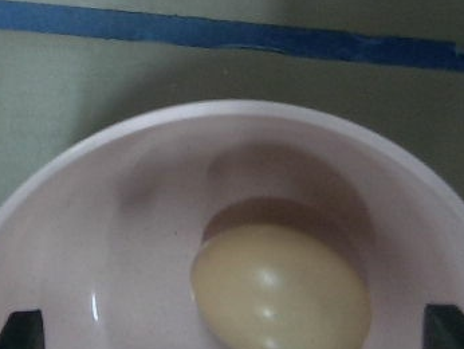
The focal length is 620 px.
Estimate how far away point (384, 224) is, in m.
0.194
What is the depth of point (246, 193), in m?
0.213
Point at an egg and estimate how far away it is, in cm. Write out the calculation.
Pixel: (279, 297)
Edges: (196, 256), (364, 340)
Size in the image = √((364 − 196)² + (340 − 256)²) = 188 px
Actual size ≈ 5.9 cm
Depth = focal length × actual size / size in the image = 620 × 5.9 / 188 = 19.5 cm
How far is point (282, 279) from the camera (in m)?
0.192
